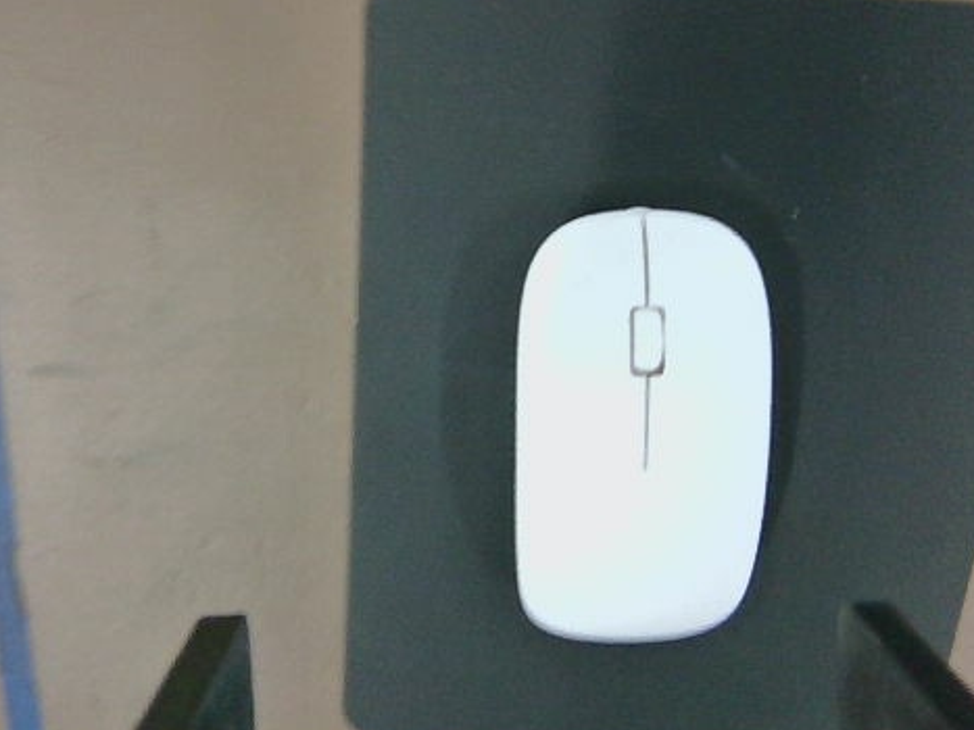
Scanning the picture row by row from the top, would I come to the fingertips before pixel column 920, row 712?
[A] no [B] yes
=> [B] yes
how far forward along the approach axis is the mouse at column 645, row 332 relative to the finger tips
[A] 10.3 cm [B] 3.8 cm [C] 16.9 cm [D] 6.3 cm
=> [D] 6.3 cm
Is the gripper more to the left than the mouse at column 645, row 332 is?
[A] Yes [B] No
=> [A] Yes
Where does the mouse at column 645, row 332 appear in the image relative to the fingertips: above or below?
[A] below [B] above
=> [B] above
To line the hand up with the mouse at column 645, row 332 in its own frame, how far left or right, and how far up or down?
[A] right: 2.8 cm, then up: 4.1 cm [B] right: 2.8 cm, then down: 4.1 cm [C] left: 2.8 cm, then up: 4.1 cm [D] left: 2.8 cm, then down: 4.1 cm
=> [A] right: 2.8 cm, then up: 4.1 cm
